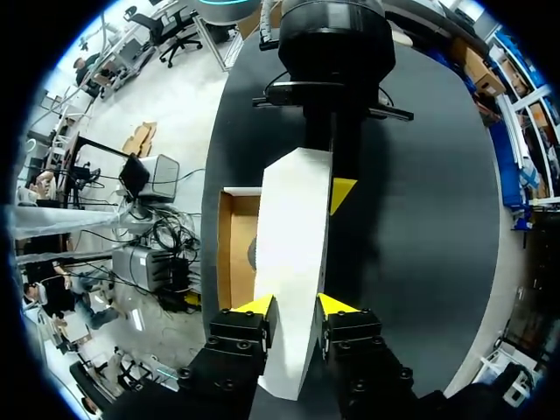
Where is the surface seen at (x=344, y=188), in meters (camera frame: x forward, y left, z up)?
(0.148, -0.043, 0.030)

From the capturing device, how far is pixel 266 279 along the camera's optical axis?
109 millimetres

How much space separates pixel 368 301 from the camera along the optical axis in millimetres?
270

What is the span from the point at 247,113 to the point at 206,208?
7.30 inches

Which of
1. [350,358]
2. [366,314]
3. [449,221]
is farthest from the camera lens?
[449,221]

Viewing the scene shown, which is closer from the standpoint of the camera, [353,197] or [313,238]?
[313,238]

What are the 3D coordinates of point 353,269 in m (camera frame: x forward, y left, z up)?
(0.272, -0.094, -0.072)

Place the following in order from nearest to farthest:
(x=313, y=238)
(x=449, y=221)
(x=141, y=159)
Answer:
(x=313, y=238)
(x=449, y=221)
(x=141, y=159)

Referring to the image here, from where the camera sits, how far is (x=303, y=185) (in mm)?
108

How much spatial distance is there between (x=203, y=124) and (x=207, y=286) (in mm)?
1237

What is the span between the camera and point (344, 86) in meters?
0.11

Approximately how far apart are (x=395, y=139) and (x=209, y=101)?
1.40m

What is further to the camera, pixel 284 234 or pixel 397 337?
pixel 397 337

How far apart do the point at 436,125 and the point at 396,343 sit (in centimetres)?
46.4

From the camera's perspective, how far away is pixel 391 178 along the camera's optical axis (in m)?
0.27

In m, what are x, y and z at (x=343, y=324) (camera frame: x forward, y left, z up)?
(0.073, -0.023, -0.046)

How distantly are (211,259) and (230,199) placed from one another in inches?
4.12

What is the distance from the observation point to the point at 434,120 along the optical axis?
26.6cm

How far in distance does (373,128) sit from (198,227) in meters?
0.99

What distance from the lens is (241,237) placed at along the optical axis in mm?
280

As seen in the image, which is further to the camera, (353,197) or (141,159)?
(141,159)

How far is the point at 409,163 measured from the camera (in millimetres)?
270

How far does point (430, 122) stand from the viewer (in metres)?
0.27
